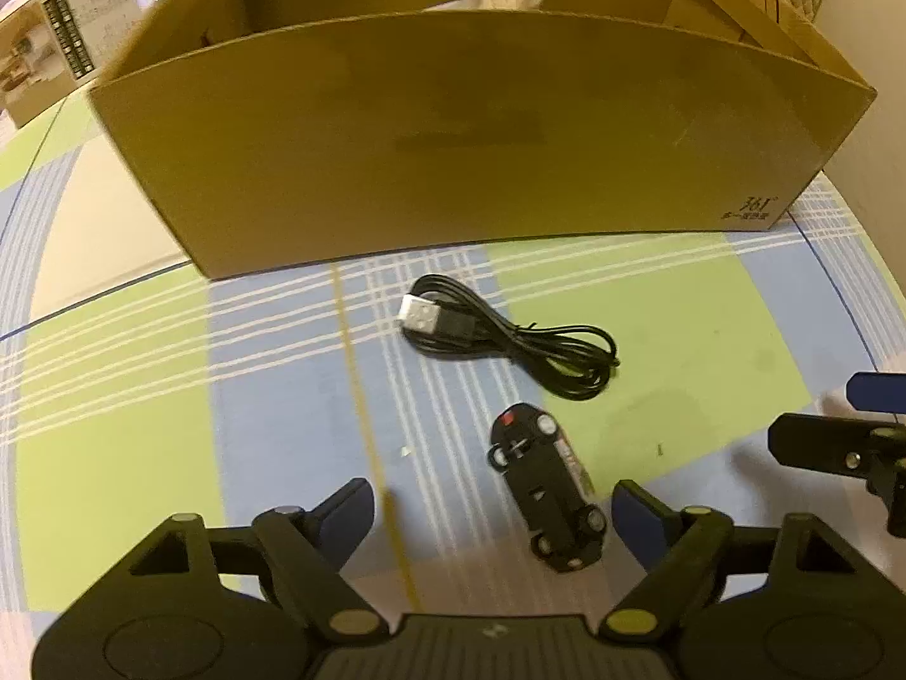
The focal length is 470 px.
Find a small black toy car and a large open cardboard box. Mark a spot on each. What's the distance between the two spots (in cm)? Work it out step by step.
Small black toy car: at (552, 489), depth ≈ 16.3 cm
Large open cardboard box: at (483, 134), depth ≈ 16.0 cm
Offset across the image ≈ 13.2 cm
Depth offset = 16.3 - 16.0 = 0.3 cm
Straight-line distance = sqrt(offset across the image^2 + depth offset^2) = sqrt(13.2^2 + 0.3^2) = 13.2 cm
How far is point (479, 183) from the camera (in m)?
0.187
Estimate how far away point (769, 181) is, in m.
0.209
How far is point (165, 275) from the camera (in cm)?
20.8
